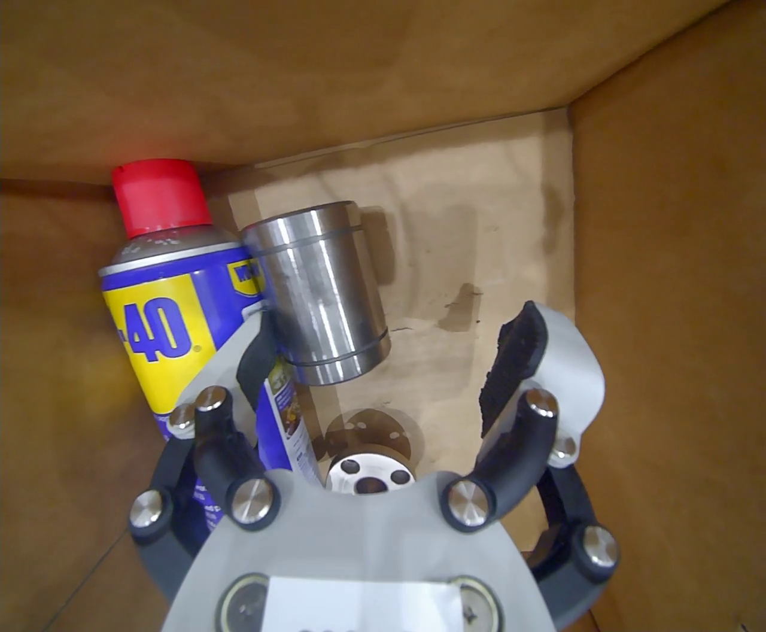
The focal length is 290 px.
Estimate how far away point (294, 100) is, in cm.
8.4
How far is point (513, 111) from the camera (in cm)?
12.3
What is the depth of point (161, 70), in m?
0.056
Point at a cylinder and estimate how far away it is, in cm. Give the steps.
Pixel: (320, 288)
Endpoints: (297, 210), (340, 381)
Size in the image = sqrt((340 - 297)^2 + (381 - 210)^2) = 176 px
Real size: about 7.0 cm
Distance from the camera = focal length * real size / size in the image = 290 * 7.0 / 176 = 11.5 cm
